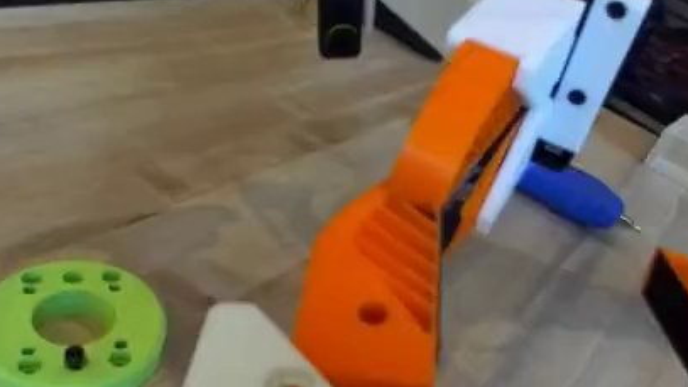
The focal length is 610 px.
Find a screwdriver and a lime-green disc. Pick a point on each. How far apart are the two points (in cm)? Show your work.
Screwdriver: at (567, 190), depth ≈ 59.4 cm
Lime-green disc: at (56, 377), depth ≈ 29.0 cm
Gap across the image ≈ 35.9 cm
Depth gap = 59.4 - 29.0 = 30.4 cm
Distance = sqrt(gap across the image^2 + depth gap^2) = sqrt(35.9^2 + 30.4^2) = 47.0 cm
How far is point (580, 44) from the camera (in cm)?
24.3
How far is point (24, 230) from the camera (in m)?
0.378
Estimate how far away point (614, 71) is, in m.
0.247
